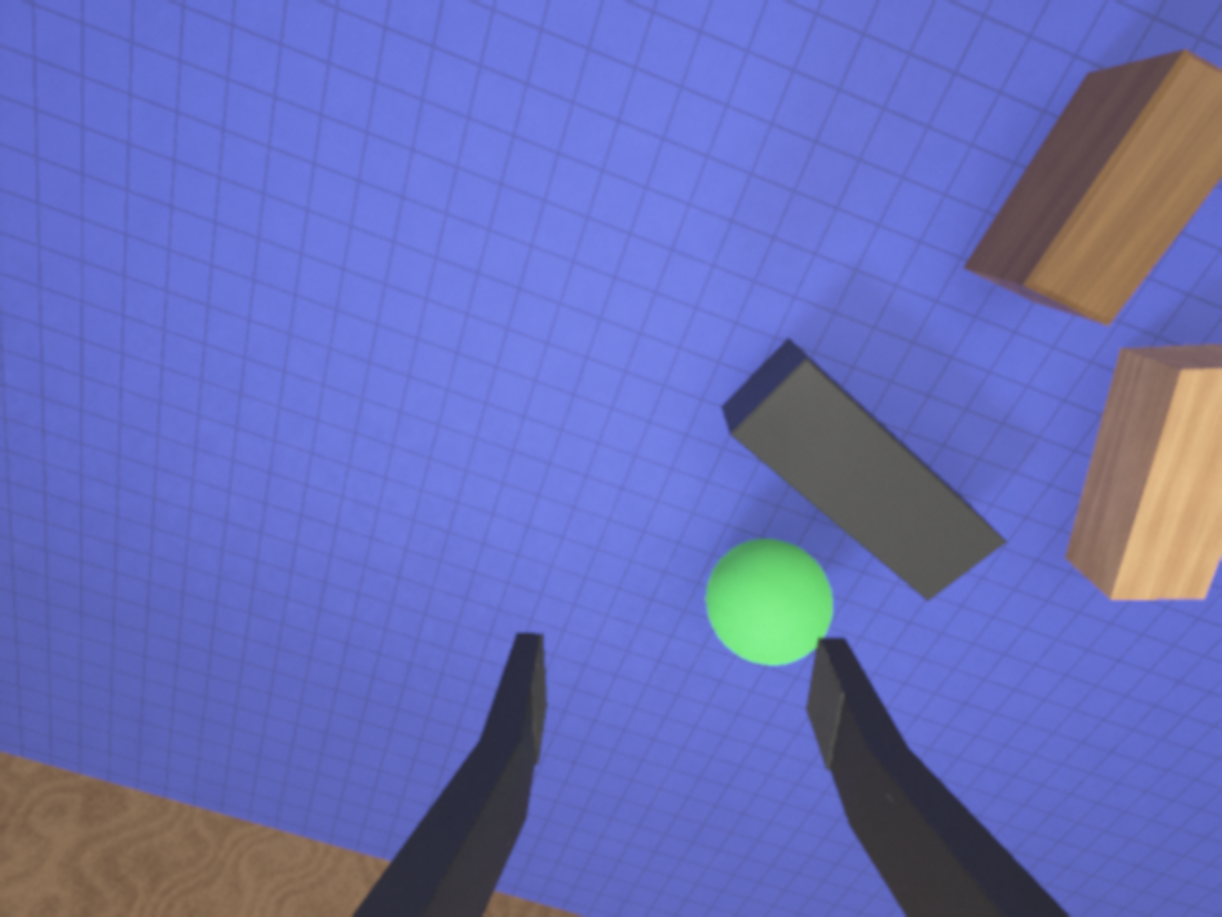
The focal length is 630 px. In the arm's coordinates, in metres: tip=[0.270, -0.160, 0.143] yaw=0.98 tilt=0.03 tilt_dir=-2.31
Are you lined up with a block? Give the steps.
Block: pixel (858, 472)
Spot straight below the gripper: (667, 493)
Gap right in the picture ≈ 0.052 m
Gap up in the picture ≈ 0.021 m
Picture right, in the arm's axes = (cos(yaw), sin(yaw)) = (cos(0.98), sin(0.98)) = (0.557, 0.830)
Picture up, in the arm's axes = (-sin(yaw), cos(yaw)) = (-0.830, 0.557)
Move = gap right × picture right + gap up × picture up = 0.052 × (0.557, 0.830) + 0.021 × (-0.830, 0.557) = (0.012, 0.055) m
Target = tip + move = (0.270, -0.160) + (0.012, 0.055) = (0.282, -0.105) m
Length of the move = √(0.012² + 0.055²) = 0.056 m
Lined up (within 0.02 m)? 0.056 ≥ 0.02, so no
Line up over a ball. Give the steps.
Ball: pixel (768, 600)
Spot straight below the gripper: (667, 493)
Gap right in the picture ≈ 0.029 m
Gap up in the picture ≈ -0.017 m
Picture right, in the arm's axes = (cos(yaw), sin(yaw)) = (cos(0.98), sin(0.98)) = (0.557, 0.830)
Picture up, in the arm's axes = (-sin(yaw), cos(yaw)) = (-0.830, 0.557)
Move = gap right × picture right + gap up × picture up = 0.029 × (0.557, 0.830) + (-0.017) × (-0.830, 0.557) = (0.030, 0.015) m
Target = tip + move = (0.270, -0.160) + (0.030, 0.015) = (0.300, -0.145) m
Length of the move = √(0.030² + 0.015²) = 0.034 m
Lined up before moving (within 0.02 m)? 0.034 ≥ 0.02, so no
